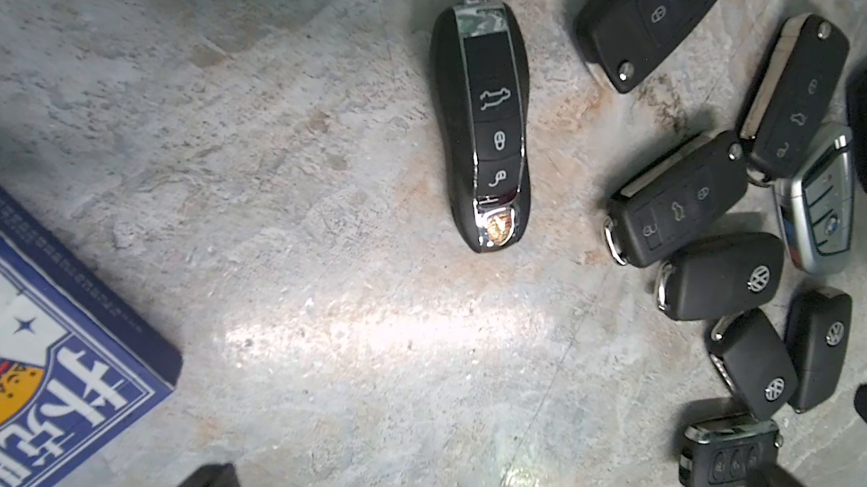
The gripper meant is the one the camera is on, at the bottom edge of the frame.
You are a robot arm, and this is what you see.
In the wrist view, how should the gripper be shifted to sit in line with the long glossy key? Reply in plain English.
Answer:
Lining the jaws up with the long glossy key requires a translation of 0 millimeters to the left and 33 millimeters up.
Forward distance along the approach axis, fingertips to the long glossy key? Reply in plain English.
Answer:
In the gripper's forward direction, the gap from the tips to the long glossy key measures 88 millimeters.
